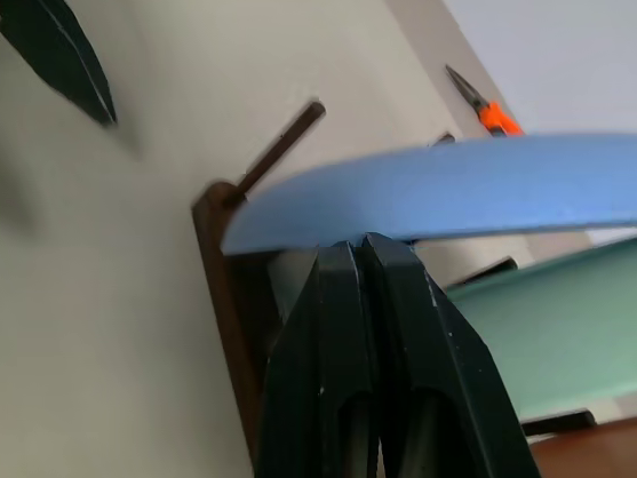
Input: checking depth order, the spot at (491, 372) or the spot at (254, 375) nearer the camera?
Output: the spot at (491, 372)
Input: Out of the spot at (450, 70) and the spot at (172, 247), which one is the farther away?
Output: the spot at (450, 70)
Input: Depth of the spot at (252, 185) from the viewer?
Output: approx. 0.214 m
Input: What's the depth of the spot at (626, 221) in this frame?
Output: approx. 0.090 m
Input: For this image, determine the depth of the spot at (76, 38).
Output: approx. 0.153 m
Input: Could you work out the distance between the spot at (172, 247) and the spot at (254, 375)?
Output: approx. 0.072 m
